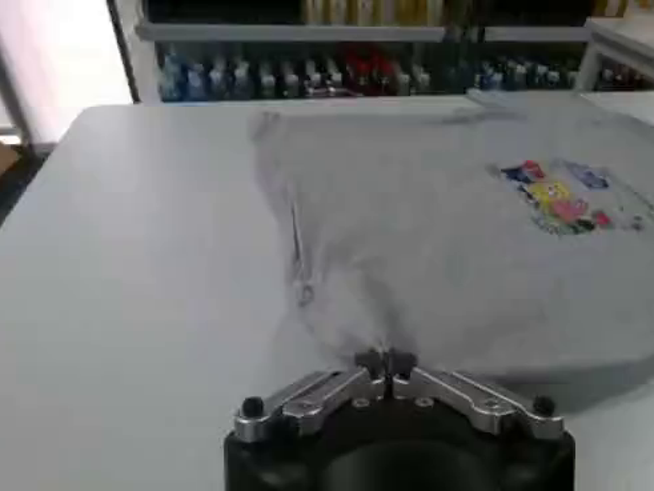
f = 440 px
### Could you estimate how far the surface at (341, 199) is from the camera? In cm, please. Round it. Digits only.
44

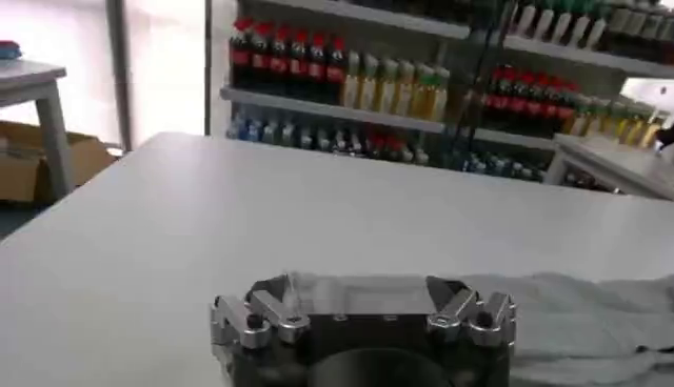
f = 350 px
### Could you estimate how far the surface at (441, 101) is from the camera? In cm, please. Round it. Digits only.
137

